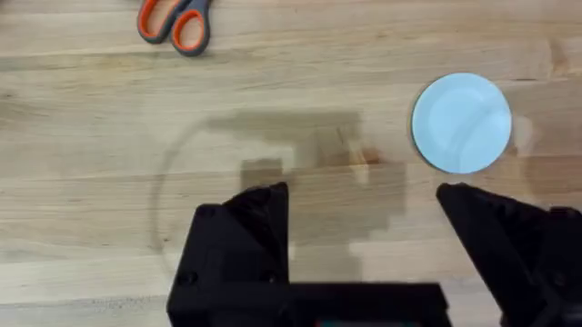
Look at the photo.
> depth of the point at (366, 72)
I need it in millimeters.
381 millimeters
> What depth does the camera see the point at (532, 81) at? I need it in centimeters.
38.8 centimeters
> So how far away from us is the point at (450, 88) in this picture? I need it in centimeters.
38.0 centimeters
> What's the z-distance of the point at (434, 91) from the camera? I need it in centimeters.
37.9 centimeters
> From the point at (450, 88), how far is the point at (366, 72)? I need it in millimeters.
99 millimeters
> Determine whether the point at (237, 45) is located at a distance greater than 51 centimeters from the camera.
No
